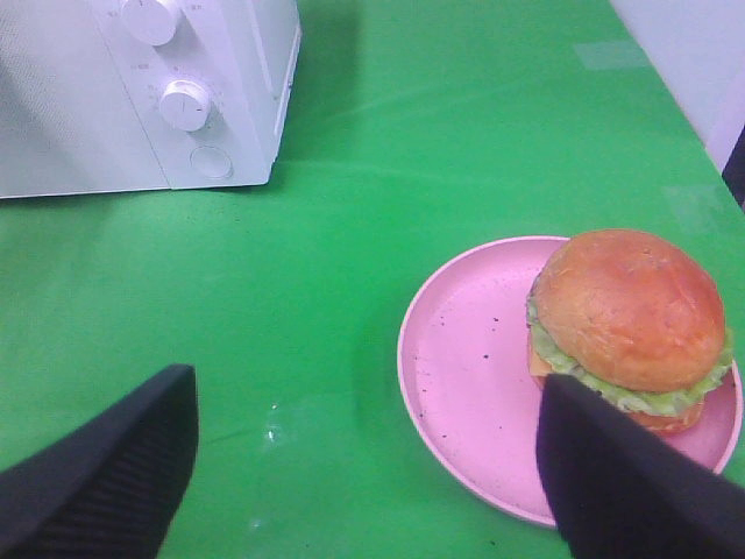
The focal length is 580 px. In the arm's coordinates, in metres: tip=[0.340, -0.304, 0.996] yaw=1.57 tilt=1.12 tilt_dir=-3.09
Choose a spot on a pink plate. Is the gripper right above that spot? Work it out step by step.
Pink plate: at (466, 362)
Going straight down, the gripper lands: below the image
Gap right in the image ≈ 0.047 m
Gap up in the image ≈ 0.162 m
Image right, in the arm's axes = (cos(yaw), sin(yaw)) = (cos(1.57), sin(1.57)) = (0.001, 1.000)
Image up, in the arm's axes = (-sin(yaw), cos(yaw)) = (-1.000, 0.001)
Move = gap right × image right + gap up × image up = 0.047 × (0.001, 1.000) + 0.162 × (-1.000, 0.001) = (-0.162, 0.047) m
Goal = tip + move = (0.340, -0.304) + (-0.162, 0.047) = (0.178, -0.257) m
Length of the move = √((-0.162)² + 0.047²) = 0.169 m
Lined up (within 0.02 m)? 0.169 ≥ 0.02, so no
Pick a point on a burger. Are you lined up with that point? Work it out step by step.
Burger: at (629, 320)
Going straight down, the gripper lands: below the image
Gap right in the image ≈ 0.125 m
Gap up in the image ≈ 0.127 m
Image right, in the arm's axes = (cos(yaw), sin(yaw)) = (cos(1.57), sin(1.57)) = (0.001, 1.000)
Image up, in the arm's axes = (-sin(yaw), cos(yaw)) = (-1.000, 0.001)
Move = gap right × image right + gap up × image up = 0.125 × (0.001, 1.000) + 0.127 × (-1.000, 0.001) = (-0.127, 0.125) m
Goal = tip + move = (0.340, -0.304) + (-0.127, 0.125) = (0.213, -0.179) m
Length of the move = √((-0.127)² + 0.125²) = 0.178 m
Lined up (within 0.02 m)? 0.178 ≥ 0.02, so no
